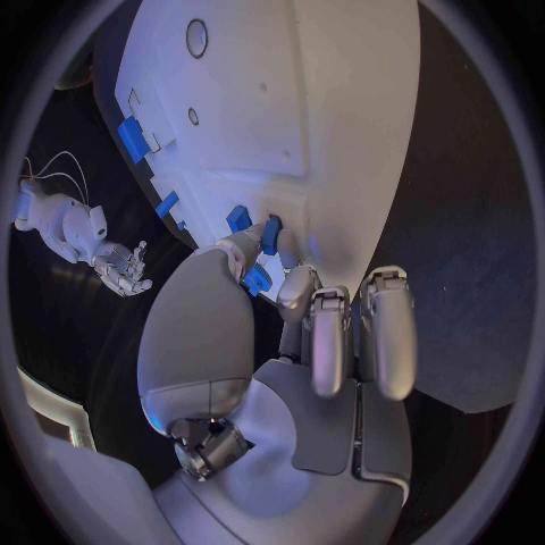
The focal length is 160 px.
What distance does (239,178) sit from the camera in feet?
0.39

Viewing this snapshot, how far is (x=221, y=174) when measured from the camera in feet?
0.42

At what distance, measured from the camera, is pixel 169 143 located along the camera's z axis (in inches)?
4.89

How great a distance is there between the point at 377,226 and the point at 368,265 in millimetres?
30

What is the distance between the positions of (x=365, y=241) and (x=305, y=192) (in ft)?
0.15

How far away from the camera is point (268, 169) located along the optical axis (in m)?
0.09

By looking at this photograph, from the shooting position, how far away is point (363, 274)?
0.11m

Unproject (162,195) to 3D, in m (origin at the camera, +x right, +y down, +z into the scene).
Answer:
(-0.214, -0.120, 0.238)

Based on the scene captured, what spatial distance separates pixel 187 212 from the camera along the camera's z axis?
219mm

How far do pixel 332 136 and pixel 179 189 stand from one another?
20.4cm

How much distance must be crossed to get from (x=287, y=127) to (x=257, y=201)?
0.06 metres

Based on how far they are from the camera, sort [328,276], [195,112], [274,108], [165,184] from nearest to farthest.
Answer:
[274,108] → [195,112] → [328,276] → [165,184]

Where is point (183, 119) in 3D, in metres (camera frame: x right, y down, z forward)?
(-0.080, -0.110, 0.096)

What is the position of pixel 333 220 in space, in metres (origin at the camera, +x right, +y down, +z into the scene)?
(0.040, -0.028, 0.095)

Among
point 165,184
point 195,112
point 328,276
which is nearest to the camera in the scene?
point 195,112

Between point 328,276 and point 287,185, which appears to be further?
point 328,276

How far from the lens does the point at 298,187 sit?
9.3cm

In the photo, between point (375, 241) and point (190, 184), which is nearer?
point (375, 241)

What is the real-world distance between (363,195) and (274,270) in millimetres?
140

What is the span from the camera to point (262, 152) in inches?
3.21

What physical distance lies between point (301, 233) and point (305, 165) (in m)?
0.04

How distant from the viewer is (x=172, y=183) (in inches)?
7.17
